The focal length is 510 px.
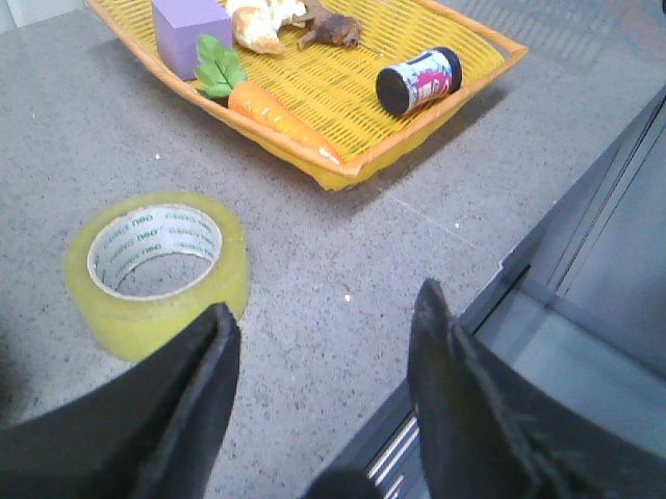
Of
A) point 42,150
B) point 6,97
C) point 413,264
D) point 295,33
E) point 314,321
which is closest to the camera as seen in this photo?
point 314,321

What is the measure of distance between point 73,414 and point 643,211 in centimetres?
105.5

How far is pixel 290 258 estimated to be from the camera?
1.282 ft

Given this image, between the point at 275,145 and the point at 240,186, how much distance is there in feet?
0.243

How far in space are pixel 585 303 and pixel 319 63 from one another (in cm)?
87.9

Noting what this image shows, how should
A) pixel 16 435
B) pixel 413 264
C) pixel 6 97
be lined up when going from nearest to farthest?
pixel 16 435, pixel 413 264, pixel 6 97

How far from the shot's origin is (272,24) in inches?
22.64

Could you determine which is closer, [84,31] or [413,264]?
[413,264]

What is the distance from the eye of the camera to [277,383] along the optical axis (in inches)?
12.55

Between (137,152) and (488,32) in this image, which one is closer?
(137,152)

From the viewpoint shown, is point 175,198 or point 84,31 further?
point 84,31

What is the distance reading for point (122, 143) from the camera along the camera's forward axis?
0.481 meters

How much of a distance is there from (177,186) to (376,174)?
0.176m

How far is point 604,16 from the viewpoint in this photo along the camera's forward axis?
2.385 ft

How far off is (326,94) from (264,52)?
0.327 feet

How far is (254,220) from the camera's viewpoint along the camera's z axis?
16.43 inches

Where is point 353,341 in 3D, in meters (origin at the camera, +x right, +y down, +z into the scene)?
(0.013, 0.077, 0.341)

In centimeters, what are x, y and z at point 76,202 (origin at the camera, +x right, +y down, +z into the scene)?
(-21.3, -2.0, 42.6)

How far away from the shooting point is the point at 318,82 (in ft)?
1.831

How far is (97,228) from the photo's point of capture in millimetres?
342

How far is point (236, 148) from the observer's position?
48.3cm

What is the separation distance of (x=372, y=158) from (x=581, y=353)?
103.5 cm

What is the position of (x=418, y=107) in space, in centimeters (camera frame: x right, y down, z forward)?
(8.7, -12.2, 52.4)
